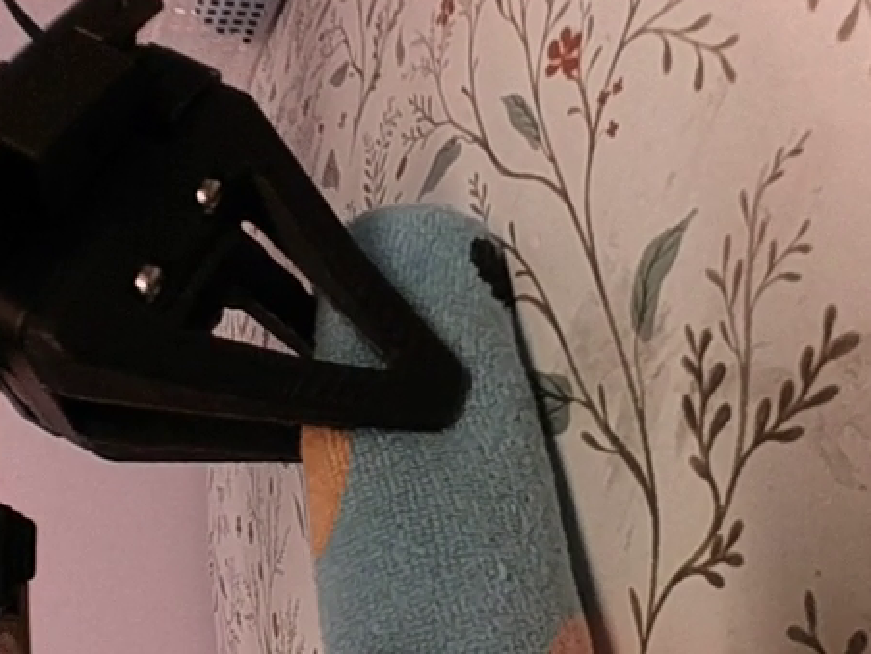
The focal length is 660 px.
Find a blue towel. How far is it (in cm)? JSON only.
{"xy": [449, 600], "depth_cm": 11.2}
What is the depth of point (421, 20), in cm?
23.4
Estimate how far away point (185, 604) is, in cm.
51.3
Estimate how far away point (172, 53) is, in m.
0.108
